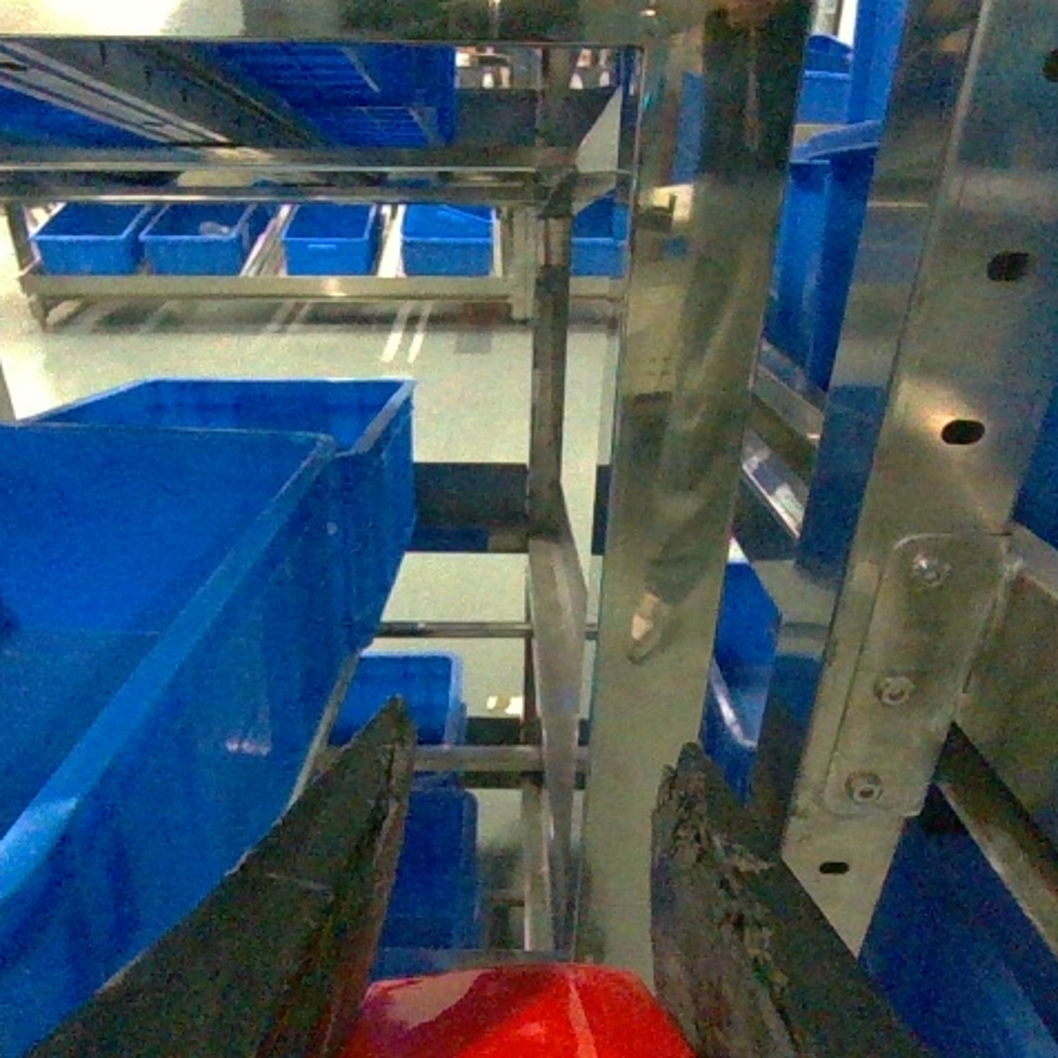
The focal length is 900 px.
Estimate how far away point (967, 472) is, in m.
0.273
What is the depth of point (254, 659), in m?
0.431
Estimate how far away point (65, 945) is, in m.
0.259
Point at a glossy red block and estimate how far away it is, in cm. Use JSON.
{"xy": [514, 1016], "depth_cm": 7.8}
